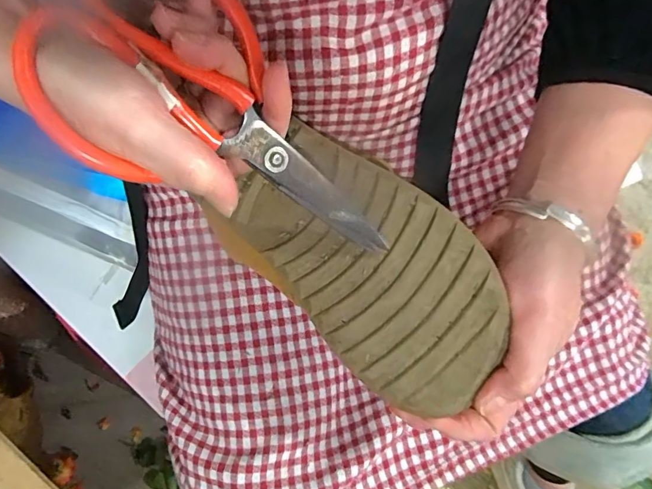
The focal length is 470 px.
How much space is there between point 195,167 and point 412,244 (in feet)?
0.39

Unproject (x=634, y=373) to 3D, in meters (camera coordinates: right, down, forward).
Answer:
(0.253, 0.109, 0.422)

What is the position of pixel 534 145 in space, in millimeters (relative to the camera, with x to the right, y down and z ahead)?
(118, -57, 292)

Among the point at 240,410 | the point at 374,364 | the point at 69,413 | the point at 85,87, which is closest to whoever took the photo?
the point at 85,87

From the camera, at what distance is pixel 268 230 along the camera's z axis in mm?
267

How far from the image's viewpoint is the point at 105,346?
44.1 cm

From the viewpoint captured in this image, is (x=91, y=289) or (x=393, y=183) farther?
(x=91, y=289)

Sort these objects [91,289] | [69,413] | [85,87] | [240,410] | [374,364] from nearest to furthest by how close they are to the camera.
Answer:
[85,87] < [374,364] < [240,410] < [91,289] < [69,413]

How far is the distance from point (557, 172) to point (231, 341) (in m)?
0.23

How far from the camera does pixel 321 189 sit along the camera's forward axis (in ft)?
0.75

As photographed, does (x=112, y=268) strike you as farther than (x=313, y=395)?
Yes

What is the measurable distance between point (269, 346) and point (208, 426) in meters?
0.08

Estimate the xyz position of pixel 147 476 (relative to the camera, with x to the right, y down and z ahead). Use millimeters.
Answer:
(-291, 378, 716)

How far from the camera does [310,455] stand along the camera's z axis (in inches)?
12.94

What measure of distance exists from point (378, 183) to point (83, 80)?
15.2cm

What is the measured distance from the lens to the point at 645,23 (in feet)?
0.80

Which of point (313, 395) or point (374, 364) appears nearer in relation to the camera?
point (374, 364)

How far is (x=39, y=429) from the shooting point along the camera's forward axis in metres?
0.70

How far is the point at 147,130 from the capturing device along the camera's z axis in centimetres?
18.2

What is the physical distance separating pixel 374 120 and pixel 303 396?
0.646ft

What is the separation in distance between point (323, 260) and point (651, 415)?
1.160ft

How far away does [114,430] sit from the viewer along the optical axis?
0.75m

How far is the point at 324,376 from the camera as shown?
34.3 cm
